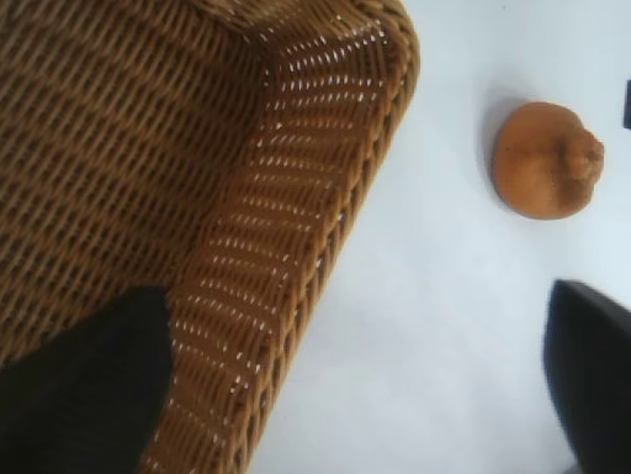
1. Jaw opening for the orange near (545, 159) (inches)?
3.0 inches.
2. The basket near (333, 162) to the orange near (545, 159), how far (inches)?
7.8 inches.
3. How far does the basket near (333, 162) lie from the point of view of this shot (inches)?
11.8 inches.
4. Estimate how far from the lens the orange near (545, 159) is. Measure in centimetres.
44.1 centimetres.
